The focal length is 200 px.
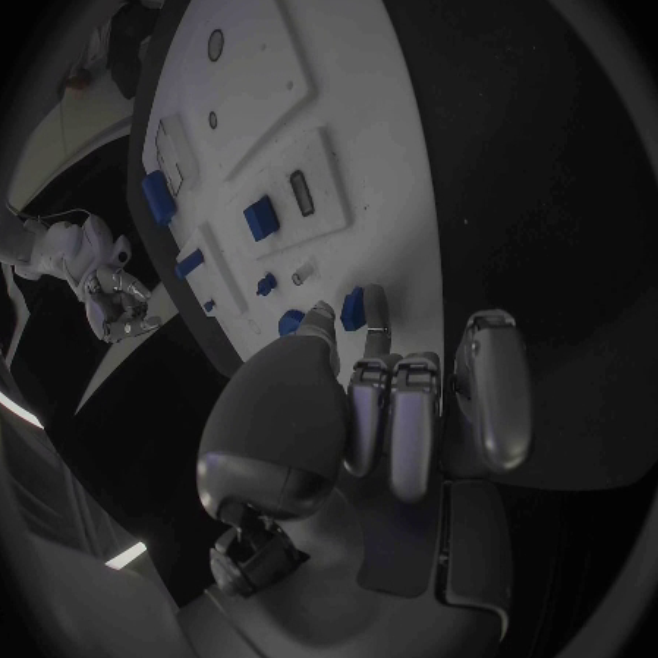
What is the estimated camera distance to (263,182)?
5.00 inches

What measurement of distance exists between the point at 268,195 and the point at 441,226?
119 millimetres

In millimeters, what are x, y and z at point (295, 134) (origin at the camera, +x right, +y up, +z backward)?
(-23, 101, -104)

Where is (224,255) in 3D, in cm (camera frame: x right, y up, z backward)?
(-12.9, 7.3, -22.1)

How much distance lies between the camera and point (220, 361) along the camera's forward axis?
561 millimetres

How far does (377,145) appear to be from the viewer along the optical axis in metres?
0.088

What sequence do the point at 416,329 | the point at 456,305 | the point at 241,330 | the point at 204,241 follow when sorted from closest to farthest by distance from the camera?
1. the point at 456,305
2. the point at 416,329
3. the point at 204,241
4. the point at 241,330

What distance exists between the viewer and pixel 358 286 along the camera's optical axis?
148 millimetres

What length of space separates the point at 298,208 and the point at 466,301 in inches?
4.89

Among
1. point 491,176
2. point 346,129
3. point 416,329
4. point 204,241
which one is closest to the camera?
point 491,176

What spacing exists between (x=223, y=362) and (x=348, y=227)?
0.548 meters

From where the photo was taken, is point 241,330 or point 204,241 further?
point 241,330

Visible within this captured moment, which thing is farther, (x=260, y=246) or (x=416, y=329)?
(x=260, y=246)

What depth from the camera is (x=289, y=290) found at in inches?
7.67

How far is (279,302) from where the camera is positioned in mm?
215

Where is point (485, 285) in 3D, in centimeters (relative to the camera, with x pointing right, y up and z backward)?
(9.7, 2.3, -9.8)

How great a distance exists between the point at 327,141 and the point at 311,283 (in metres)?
0.096

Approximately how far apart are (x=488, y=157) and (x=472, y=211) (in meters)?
0.026

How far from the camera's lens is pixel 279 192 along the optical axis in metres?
0.126

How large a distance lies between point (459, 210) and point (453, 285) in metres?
0.039

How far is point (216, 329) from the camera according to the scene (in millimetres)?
414

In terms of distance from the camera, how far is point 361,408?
69 mm
